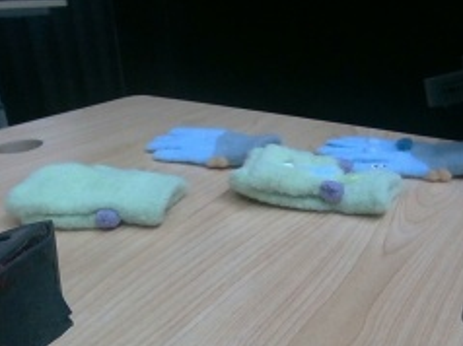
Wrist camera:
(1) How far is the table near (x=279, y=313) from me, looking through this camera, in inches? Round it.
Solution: I'd say 8 inches.
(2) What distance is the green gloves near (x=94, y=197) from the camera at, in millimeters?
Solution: 282 millimeters.
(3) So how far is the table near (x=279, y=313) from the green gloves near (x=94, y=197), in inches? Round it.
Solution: Best guess: 6 inches.
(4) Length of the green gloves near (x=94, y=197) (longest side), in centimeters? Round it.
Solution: I'd say 12 centimeters.
